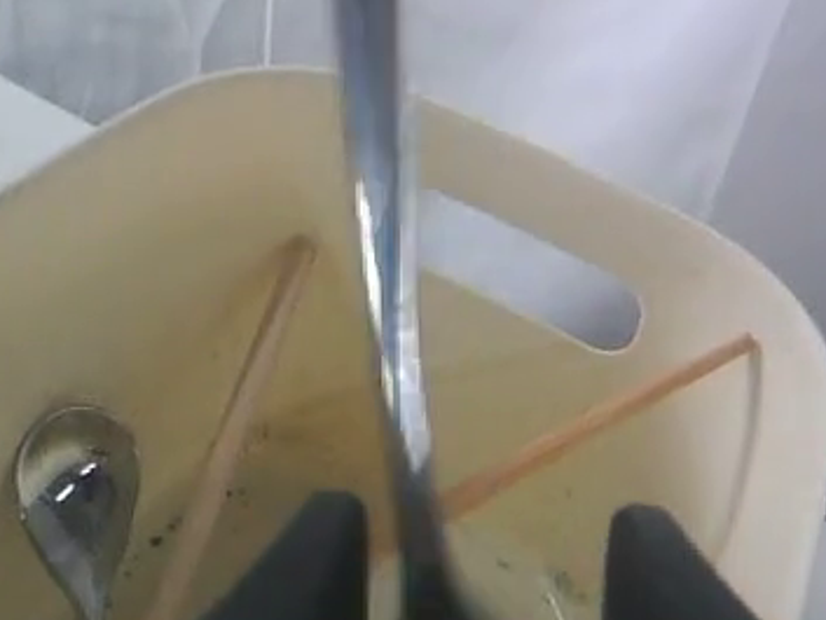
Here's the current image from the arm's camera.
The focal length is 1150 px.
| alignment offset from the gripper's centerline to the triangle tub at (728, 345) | Right: 63 mm and down: 48 mm |
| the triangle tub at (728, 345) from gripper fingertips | 185 mm |
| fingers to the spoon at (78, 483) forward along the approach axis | 168 mm |
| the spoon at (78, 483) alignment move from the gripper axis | Left: 107 mm and down: 87 mm |
